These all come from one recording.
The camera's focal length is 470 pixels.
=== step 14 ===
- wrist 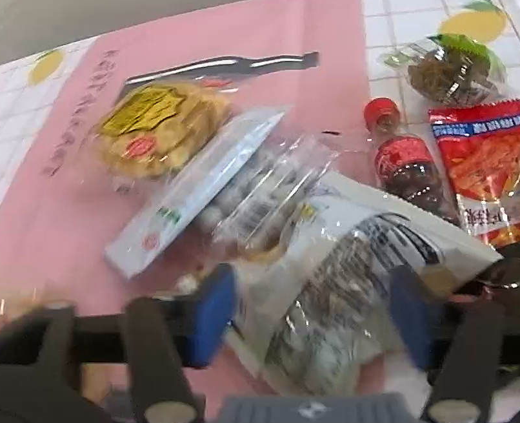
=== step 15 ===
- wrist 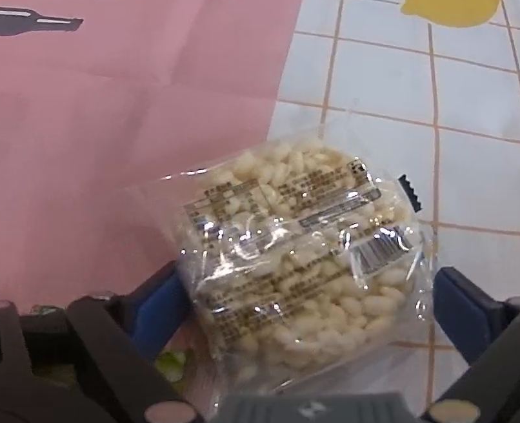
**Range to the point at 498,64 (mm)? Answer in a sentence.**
From the viewpoint of this photo, the point at 498,64 is 219 millimeters away.

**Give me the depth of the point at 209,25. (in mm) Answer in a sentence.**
The distance between the lens and the point at 209,25 is 230 millimeters.

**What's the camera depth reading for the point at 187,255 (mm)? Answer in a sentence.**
The camera sees the point at 187,255 at a depth of 131 millimeters.

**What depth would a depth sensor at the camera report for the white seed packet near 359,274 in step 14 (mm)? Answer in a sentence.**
The range from the camera to the white seed packet near 359,274 in step 14 is 184 millimeters.

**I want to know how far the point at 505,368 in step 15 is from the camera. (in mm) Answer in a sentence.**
In camera coordinates, the point at 505,368 in step 15 has a depth of 66 millimeters.

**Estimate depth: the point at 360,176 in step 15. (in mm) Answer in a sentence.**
The point at 360,176 in step 15 lies at roughly 139 millimeters from the camera.

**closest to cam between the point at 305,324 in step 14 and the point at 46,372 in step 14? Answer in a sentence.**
Between the point at 305,324 in step 14 and the point at 46,372 in step 14, the one that comes first in depth is the point at 46,372 in step 14.

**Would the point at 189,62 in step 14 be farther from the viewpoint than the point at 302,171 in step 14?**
Yes.

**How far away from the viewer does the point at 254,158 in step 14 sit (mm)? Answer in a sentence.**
The depth of the point at 254,158 in step 14 is 279 millimeters.

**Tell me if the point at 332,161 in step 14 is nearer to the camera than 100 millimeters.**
No.

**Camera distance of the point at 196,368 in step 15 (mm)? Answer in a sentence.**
The distance between the lens and the point at 196,368 in step 15 is 137 millimeters.

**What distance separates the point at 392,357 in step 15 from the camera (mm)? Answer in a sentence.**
The point at 392,357 in step 15 lies at roughly 150 millimeters from the camera.

